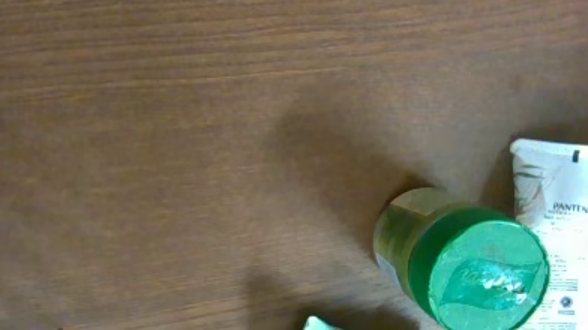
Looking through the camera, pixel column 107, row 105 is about 28.3 cm away.
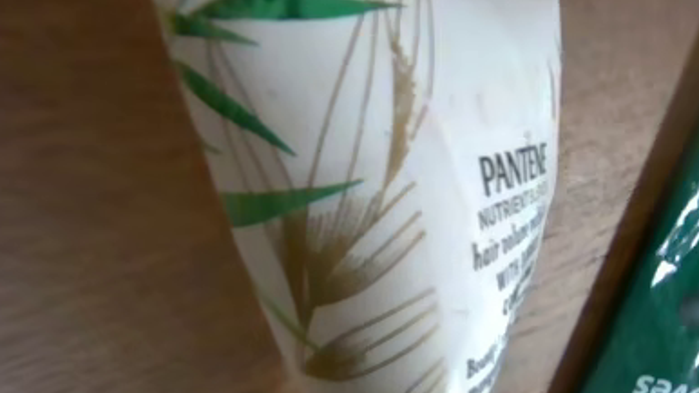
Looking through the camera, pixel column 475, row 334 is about 5.7 cm away.
